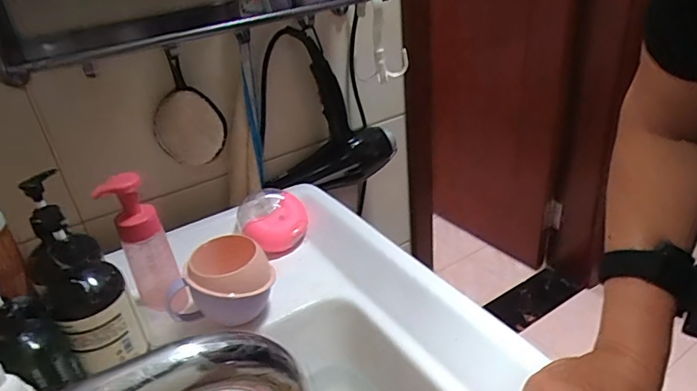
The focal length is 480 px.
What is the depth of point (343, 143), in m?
0.756
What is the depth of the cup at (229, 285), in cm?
55.5
